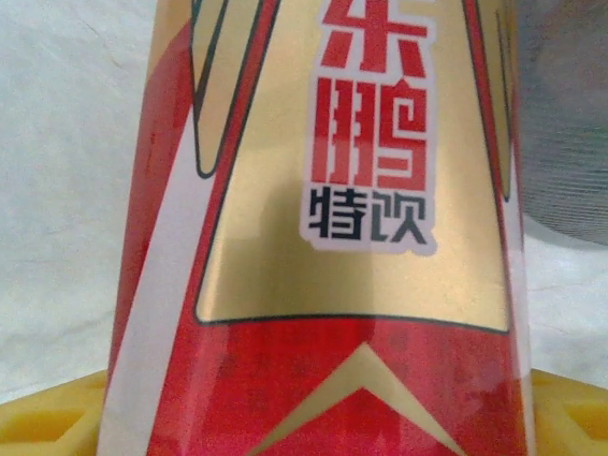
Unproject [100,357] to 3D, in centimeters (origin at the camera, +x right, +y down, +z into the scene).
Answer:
(-7.7, 4.9, 16.0)

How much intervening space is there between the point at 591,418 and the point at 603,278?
17.7 centimetres

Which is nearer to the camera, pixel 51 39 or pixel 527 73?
pixel 527 73

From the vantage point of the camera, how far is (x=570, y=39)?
0.115m

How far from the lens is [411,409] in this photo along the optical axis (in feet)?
0.159

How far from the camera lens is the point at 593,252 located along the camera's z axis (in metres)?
0.215

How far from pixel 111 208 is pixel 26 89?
2.37 inches

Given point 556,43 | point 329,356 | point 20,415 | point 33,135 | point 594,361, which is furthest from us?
point 594,361

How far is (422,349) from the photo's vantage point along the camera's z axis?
0.163ft

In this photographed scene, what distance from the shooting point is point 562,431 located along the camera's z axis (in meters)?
0.061

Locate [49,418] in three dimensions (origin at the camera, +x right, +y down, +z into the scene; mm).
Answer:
(-42, 32, 71)

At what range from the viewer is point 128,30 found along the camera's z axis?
0.185m

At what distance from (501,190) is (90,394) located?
7.5 cm

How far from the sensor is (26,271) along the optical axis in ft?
0.525

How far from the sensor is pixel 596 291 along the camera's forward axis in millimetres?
209

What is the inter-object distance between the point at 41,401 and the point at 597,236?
0.692 ft

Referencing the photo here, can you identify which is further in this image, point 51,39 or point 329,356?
point 51,39

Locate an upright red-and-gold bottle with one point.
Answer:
(330,235)
